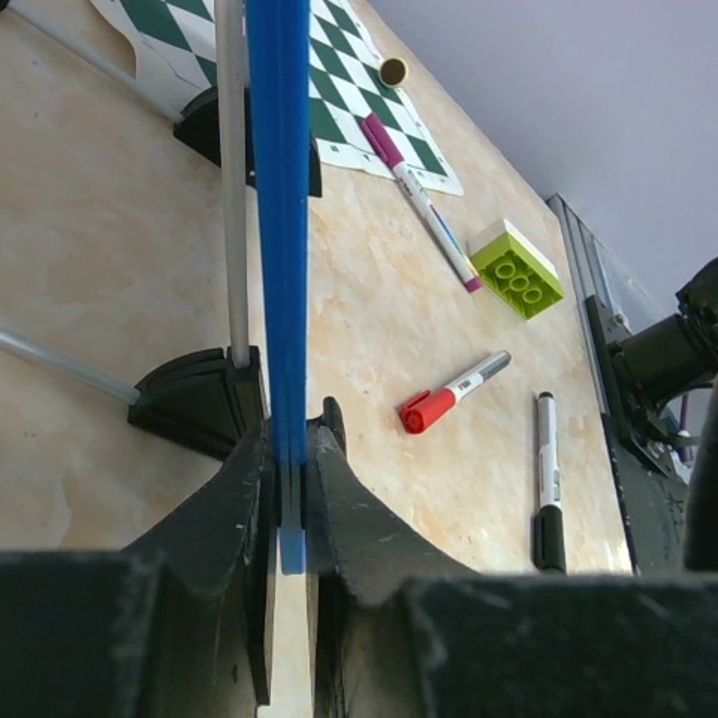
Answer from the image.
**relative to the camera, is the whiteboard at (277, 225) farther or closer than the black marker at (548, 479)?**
Closer

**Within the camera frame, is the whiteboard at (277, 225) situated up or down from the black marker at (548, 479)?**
Up

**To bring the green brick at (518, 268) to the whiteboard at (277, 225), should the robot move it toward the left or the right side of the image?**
Left

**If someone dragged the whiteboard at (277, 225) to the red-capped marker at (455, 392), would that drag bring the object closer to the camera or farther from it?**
Farther

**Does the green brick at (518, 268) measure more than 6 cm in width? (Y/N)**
N

